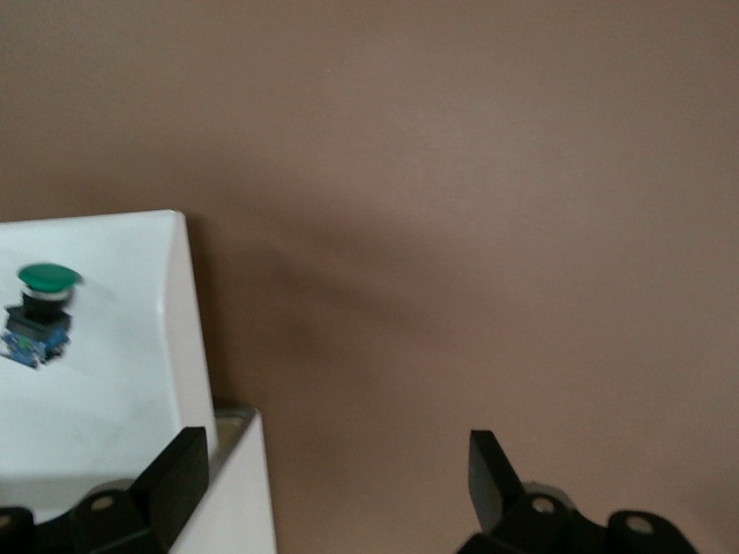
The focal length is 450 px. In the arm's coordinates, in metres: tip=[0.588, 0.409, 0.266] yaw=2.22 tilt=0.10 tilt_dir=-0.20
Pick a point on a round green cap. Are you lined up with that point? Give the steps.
Round green cap: pixel (44, 277)
Spot straight below the gripper: (379, 289)
Gap right in the image ≈ -0.260 m
Gap up in the image ≈ 0.030 m
Image right, in the arm's axes = (cos(yaw), sin(yaw)) = (cos(2.22), sin(2.22)) = (-0.605, 0.797)
Image up, in the arm's axes = (-sin(yaw), cos(yaw)) = (-0.797, -0.605)
Move = gap right × image right + gap up × image up = -0.260 × (-0.605, 0.797) + 0.030 × (-0.797, -0.605) = (0.133, -0.225) m
New position = tip + move = (0.588, 0.409) + (0.133, -0.225) = (0.721, 0.184) m
Distance to move = √(0.133² + (-0.225)²) = 0.261 m
Lined up (within 0.02 m)? 0.261 ≥ 0.02, so no
